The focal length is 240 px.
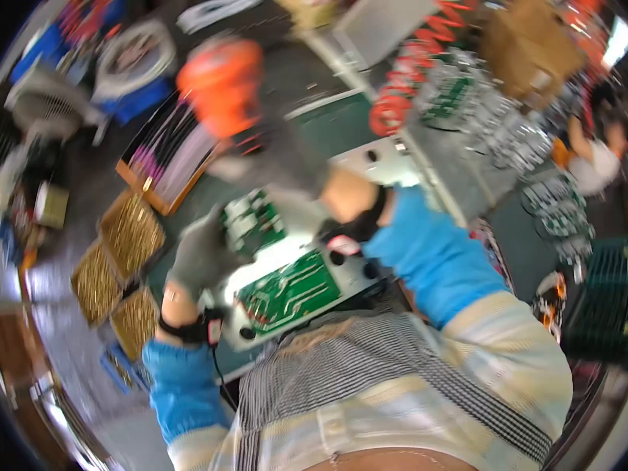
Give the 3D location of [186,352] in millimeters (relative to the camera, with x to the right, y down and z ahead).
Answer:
(-185, 167, 281)

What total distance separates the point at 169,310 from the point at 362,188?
0.314 meters

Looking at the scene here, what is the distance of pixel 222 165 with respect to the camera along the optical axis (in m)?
0.199

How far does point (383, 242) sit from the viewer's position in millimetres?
265

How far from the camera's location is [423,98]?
0.573 metres

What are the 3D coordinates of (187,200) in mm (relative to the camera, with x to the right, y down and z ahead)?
(-317, -87, 541)

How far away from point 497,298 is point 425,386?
11.9 cm

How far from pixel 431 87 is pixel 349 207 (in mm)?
539

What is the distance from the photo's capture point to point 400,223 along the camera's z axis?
0.256 metres

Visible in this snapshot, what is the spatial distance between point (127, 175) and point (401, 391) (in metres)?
0.754

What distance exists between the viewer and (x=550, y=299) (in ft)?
2.066

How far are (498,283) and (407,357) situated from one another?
13.8 cm

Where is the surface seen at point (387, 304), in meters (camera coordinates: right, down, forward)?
(0.140, 0.135, 0.437)

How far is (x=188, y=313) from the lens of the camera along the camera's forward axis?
1.000 ft

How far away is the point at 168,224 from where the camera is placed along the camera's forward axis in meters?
0.532

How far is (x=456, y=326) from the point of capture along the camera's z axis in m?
0.202

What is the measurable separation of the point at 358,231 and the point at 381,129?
38.5 cm

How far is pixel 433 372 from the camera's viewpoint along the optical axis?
16.7 centimetres
